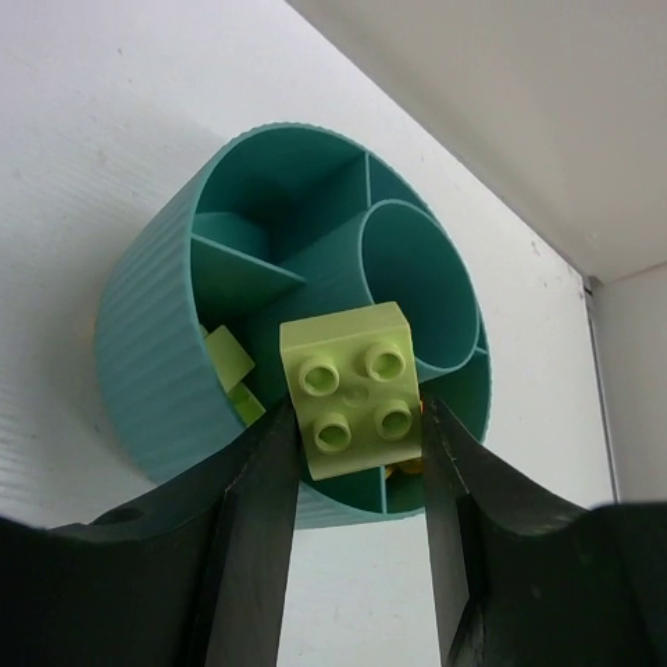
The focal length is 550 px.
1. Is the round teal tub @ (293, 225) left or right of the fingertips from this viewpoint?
left
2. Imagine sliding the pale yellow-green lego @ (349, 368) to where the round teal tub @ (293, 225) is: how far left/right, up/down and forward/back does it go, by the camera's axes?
1.3 inches to the left; 2.4 inches up; 5.1 inches forward
